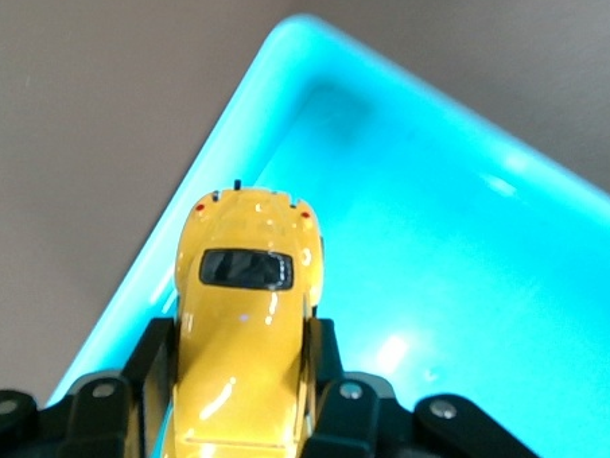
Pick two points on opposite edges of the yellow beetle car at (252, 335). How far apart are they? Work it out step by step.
True span: about 3.5 cm
Opposite edges: (178, 330), (306, 340)
Span in the image = sqrt((306 - 178)^2 + (340 - 330)^2) = 128 px
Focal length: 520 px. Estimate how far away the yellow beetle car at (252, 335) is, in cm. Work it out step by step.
Depth = focal length * true span / span in the image = 520 * 3.5 / 128 = 14.2 cm
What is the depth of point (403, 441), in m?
0.11
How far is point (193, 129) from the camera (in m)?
0.32
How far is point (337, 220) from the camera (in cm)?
30.3
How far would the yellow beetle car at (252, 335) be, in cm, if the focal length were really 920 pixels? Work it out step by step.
Depth = focal length * true span / span in the image = 920 * 3.5 / 128 = 25.2 cm
